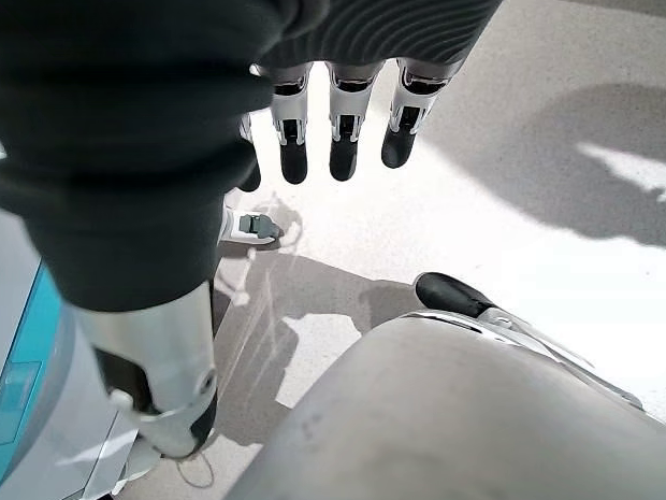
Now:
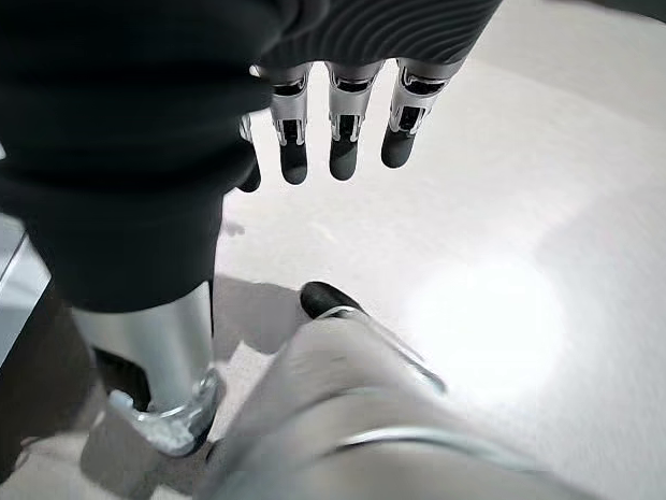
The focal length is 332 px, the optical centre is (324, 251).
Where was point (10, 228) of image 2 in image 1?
hidden
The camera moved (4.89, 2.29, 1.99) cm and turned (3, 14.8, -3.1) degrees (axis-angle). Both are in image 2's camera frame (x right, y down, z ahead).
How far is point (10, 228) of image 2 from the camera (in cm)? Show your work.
In image 1: hidden, so can't triangulate
Depth ≈ 44.1 cm
